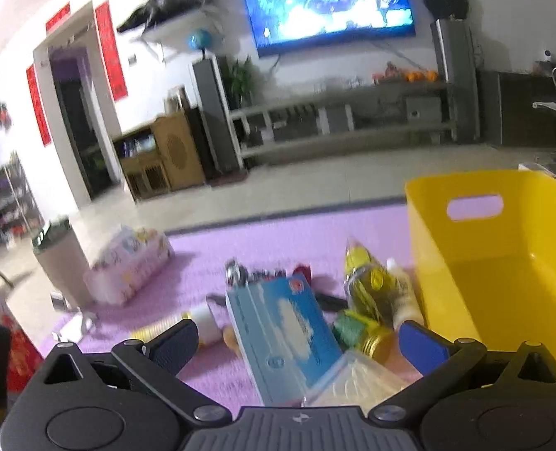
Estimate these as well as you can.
nearer of the spot at 453,290 and the spot at 192,190: The spot at 453,290.
depth of the spot at 333,352: 0.25 m.
the spot at 507,69 depth (from camera): 1.76 m.
distance the spot at 453,290 to the spot at 507,69: 2.71 m.
viewer distance to the spot at 313,13: 1.93 m.
foreground pick, the spot at 381,282 vs the spot at 273,155: The spot at 381,282.
distance between the spot at 381,282 and the spot at 333,352: 0.08 m.
